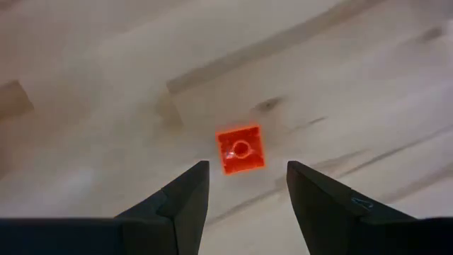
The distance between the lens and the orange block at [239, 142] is 0.164 metres.
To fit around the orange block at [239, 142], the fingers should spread 0.031 metres.
